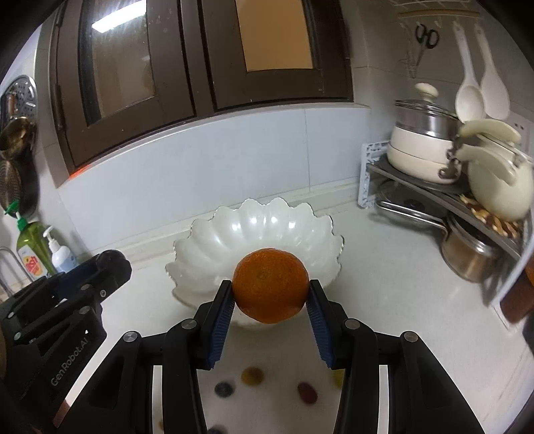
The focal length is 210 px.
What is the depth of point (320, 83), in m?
0.400
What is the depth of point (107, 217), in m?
0.358
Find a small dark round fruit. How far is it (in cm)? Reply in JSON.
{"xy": [223, 389], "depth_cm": 18.9}
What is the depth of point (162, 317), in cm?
29.5
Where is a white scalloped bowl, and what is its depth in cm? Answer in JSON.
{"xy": [208, 256], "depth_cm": 38.4}
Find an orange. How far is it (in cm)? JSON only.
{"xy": [271, 280], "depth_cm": 10.3}
